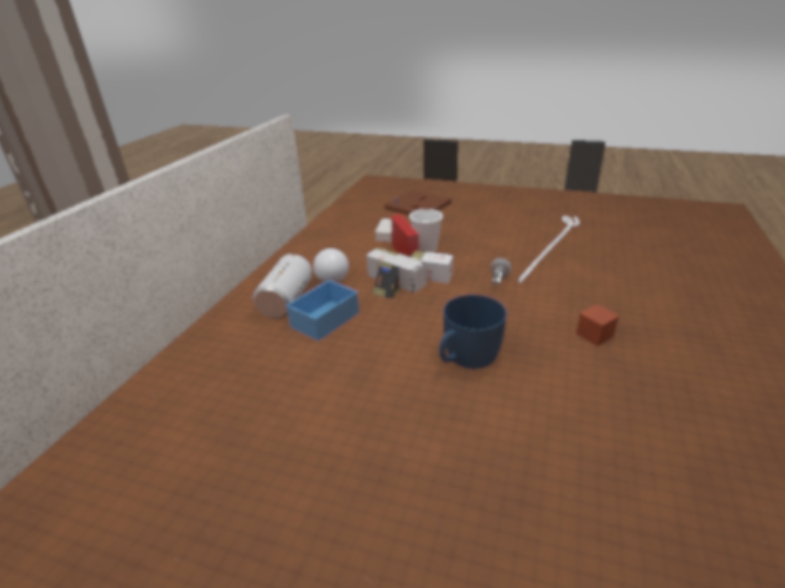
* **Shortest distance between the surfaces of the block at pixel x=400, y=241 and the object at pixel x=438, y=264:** 15 millimeters
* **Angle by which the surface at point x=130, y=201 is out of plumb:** 0 degrees
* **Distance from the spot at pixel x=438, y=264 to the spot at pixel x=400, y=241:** 124 millimeters
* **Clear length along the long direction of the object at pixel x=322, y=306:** 94 millimeters
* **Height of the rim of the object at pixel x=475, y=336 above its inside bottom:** 76 millimeters
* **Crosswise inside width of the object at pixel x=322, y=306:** 65 millimeters
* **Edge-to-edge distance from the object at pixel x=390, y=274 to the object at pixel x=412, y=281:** 13 millimeters
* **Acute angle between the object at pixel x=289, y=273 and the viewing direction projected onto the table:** 12 degrees
